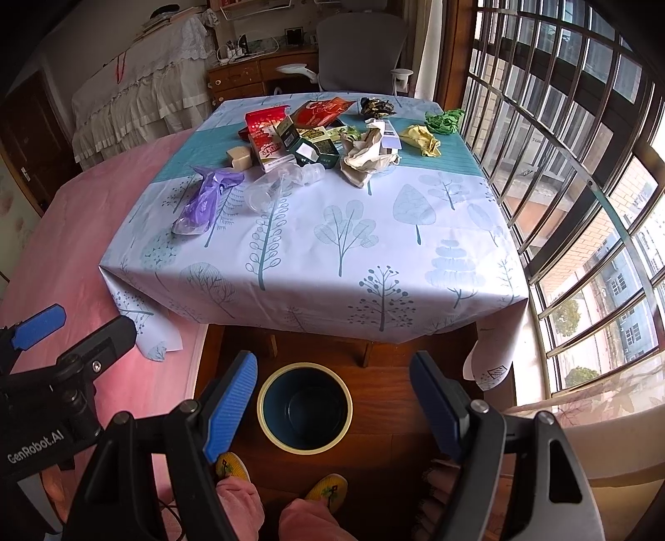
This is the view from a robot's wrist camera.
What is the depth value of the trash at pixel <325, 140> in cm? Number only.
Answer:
36.4
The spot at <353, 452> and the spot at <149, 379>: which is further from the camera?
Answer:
spot at <353, 452>
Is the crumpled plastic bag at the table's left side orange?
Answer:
No, it's purple.
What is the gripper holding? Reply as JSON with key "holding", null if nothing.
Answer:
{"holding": null}
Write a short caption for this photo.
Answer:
Crumpled wrappers, bags and boxes sit on a tree-patterned tablecloth, with an empty bin on the floor below.
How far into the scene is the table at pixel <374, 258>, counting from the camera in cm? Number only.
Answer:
27.9
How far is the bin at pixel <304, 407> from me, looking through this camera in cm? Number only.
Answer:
76.6
